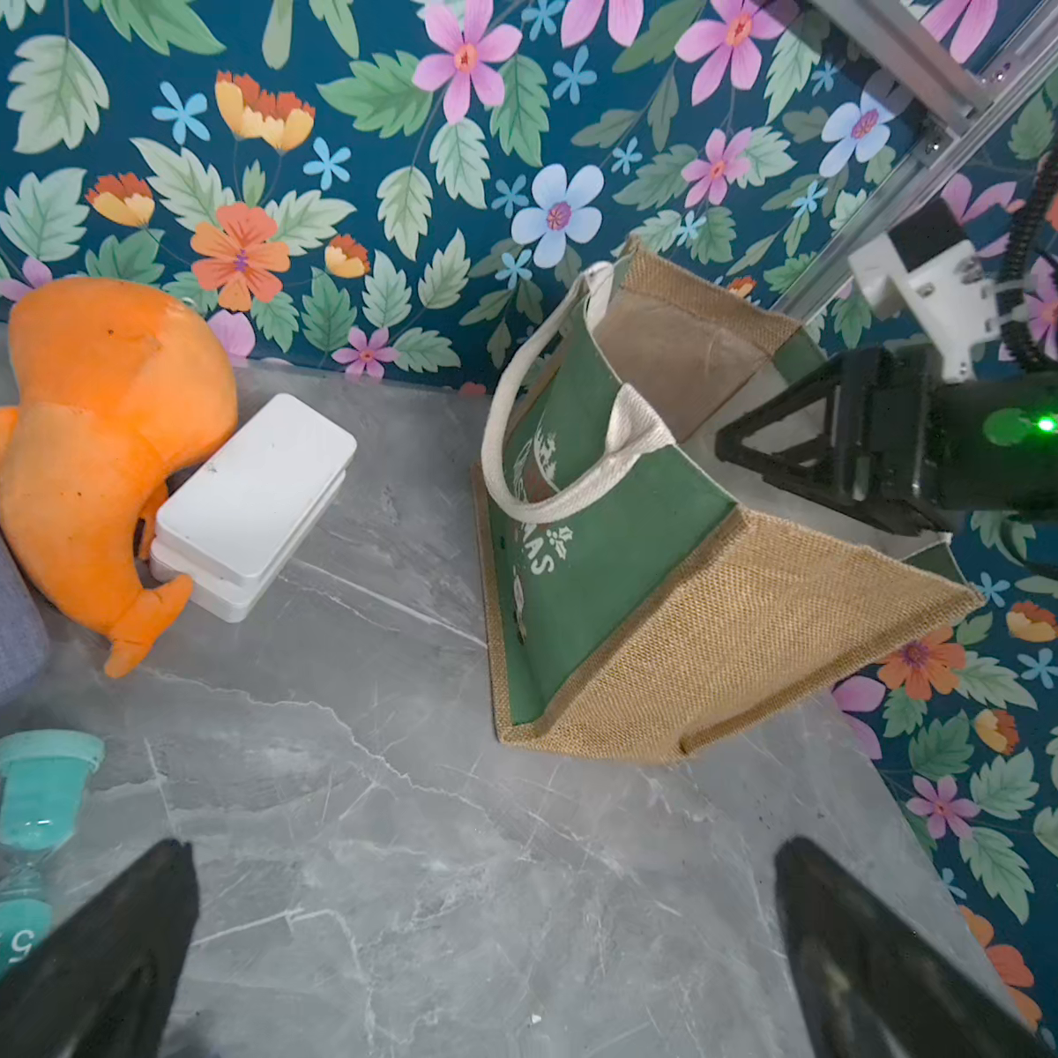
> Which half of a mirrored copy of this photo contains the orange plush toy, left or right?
right
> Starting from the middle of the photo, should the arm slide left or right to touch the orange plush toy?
left
